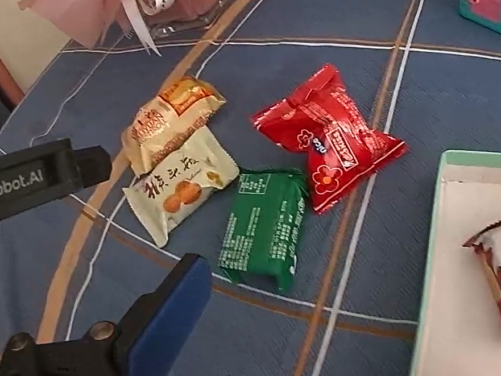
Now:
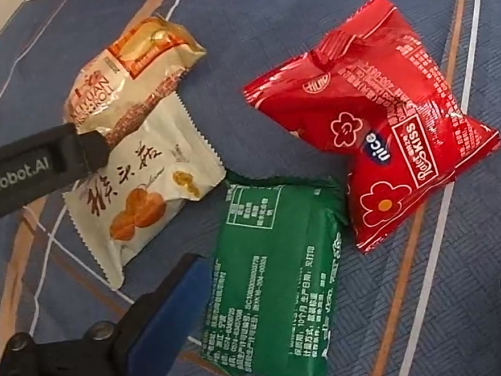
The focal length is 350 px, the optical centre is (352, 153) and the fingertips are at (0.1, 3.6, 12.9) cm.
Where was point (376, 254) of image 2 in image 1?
[326, 215]
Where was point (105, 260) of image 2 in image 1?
[155, 229]
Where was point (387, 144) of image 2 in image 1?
[325, 145]
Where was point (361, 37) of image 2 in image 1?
[316, 89]
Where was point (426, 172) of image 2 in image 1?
[349, 161]
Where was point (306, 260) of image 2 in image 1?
[282, 208]
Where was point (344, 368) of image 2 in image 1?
[304, 283]
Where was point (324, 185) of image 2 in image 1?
[295, 172]
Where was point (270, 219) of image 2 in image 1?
[264, 189]
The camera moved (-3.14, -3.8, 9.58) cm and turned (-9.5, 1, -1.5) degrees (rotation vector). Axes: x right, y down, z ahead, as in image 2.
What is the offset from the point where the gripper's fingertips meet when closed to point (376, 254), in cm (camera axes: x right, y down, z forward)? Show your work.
Same point in image 1: (326, 215)
Lens distortion: small
With the camera's turn undone = (326, 215) rotated by (9.5, -1, 1.5) degrees = (319, 156)
Parallax in y = 156 - 254 = -98 px
Pixels from centre = 156 - 153 = 3 px
Depth = (focal length · move down - pixels from centre · move ahead) / parallax = (350 · (-3.8) - 3 · 9.58) / (-98) = (-1330 - 28.74) / (-98) = -1358.74 / (-98) = 13.9 cm
Right of the camera = (x - centre x) · depth / focal length = (376 - 352) · 13.9 / 350 = 1.0 cm
Down from the camera = (y - centre y) · depth / focal length = (254 - 153) · 13.9 / 350 = 4.0 cm
Offset = (right, down, depth) - fingertips = (1.0, 4.0, 13.9) - (0.1, 3.6, 12.9) = (0.9, 0.4, 1.0) cm
Is that point where the fingertips would close? maybe
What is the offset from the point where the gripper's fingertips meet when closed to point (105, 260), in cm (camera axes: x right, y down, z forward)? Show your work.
Same point in image 1: (155, 229)
Lens distortion: too large to triangulate
Depth ≈ 13.4 cm
Right of the camera ≈ -12.1 cm
Down from the camera ≈ 5.3 cm
Offset = (right, down, depth) - fingertips = (-12.1, 5.3, 13.4) - (0.1, 3.6, 12.9) = (-12.2, 1.7, 0.5) cm
Is that point where the fingertips would close? no
